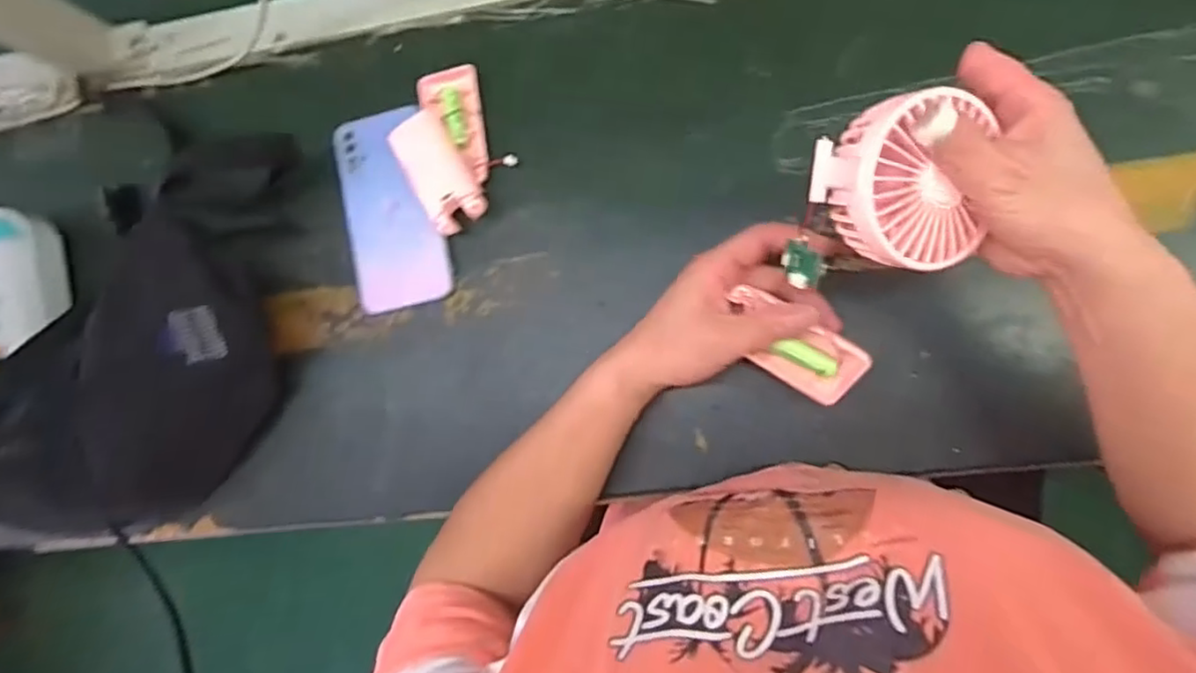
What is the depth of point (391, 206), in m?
0.50
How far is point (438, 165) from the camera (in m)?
0.48
